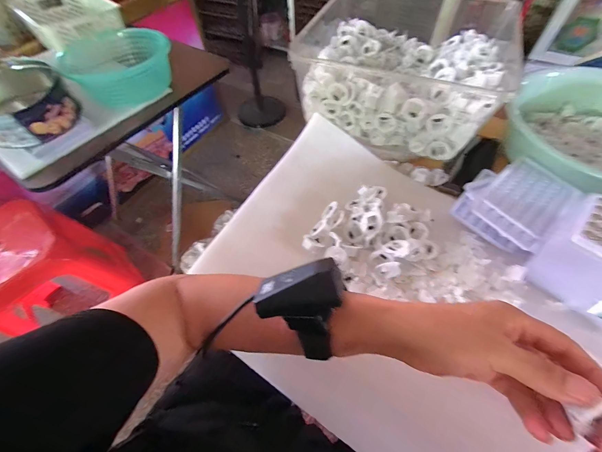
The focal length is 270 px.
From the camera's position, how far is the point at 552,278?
1.107ft

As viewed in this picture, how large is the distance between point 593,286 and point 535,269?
0.173 ft

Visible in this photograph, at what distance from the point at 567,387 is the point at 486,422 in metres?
0.154

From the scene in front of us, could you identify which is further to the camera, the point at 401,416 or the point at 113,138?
the point at 113,138

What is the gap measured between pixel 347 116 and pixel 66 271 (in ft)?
2.952

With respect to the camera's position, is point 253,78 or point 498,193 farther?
point 253,78

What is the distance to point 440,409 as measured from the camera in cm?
30.4

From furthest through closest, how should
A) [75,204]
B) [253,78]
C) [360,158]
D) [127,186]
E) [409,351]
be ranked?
[253,78], [127,186], [75,204], [360,158], [409,351]

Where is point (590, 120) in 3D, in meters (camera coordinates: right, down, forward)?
(0.522, -0.190, 0.482)

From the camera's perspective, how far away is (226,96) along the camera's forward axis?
1.575 metres

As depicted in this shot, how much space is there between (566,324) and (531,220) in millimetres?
134

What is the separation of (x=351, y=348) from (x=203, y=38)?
179.1cm

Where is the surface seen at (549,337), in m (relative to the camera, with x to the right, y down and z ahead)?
(0.178, 0.080, 0.191)

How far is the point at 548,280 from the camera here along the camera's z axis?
0.340 metres

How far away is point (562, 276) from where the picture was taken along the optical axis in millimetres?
329

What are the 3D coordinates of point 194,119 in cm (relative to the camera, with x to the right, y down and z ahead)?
(-58.8, -58.6, 146.7)

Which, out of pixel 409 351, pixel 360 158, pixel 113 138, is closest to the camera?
pixel 409 351

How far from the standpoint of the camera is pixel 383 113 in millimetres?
402

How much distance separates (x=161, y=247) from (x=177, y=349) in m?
1.105

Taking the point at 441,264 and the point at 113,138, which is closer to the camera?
the point at 441,264

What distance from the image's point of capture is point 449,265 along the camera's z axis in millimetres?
361

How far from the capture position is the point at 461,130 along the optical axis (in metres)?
0.379

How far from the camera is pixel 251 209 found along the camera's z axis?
0.402 m
